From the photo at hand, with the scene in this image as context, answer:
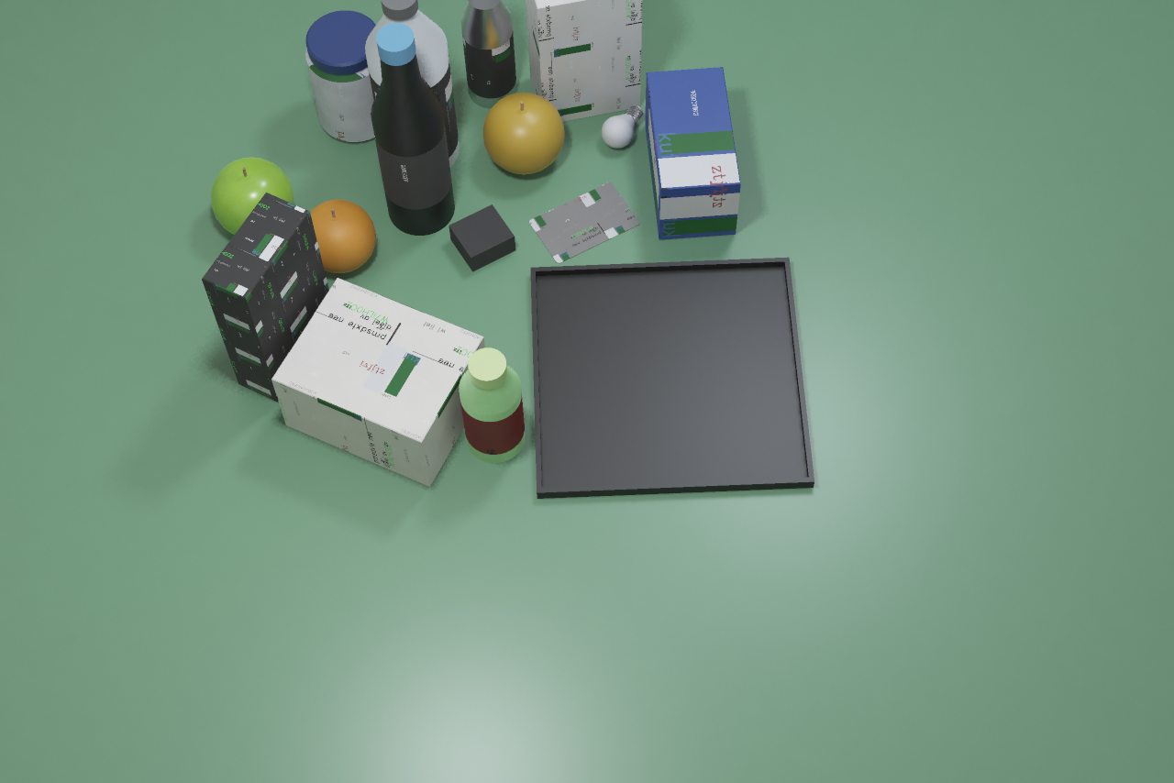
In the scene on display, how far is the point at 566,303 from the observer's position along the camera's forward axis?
1.583 m

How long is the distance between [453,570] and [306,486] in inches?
5.73

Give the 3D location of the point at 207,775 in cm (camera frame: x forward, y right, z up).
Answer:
(137.9, -28.7, -29.1)

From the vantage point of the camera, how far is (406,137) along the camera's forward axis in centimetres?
150.4

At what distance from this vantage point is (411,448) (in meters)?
1.451

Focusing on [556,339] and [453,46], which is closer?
[556,339]

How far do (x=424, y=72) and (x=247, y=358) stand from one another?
283 mm

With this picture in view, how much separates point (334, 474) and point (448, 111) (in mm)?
340

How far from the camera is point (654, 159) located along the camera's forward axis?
5.252 feet

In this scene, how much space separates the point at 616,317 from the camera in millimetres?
1575

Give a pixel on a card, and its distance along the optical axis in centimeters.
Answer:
(584, 222), 162.9 centimeters

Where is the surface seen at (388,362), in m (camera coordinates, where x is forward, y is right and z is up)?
(1.468, -0.160, 0.023)

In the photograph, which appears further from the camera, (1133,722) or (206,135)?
(206,135)

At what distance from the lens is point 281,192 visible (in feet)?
5.202

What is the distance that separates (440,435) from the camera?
1.473 m

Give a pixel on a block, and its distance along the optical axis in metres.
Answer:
[482,237], 1.596 metres

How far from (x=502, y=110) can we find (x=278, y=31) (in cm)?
27.5

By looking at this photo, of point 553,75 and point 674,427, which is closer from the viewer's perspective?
point 674,427

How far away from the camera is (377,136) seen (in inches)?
59.89
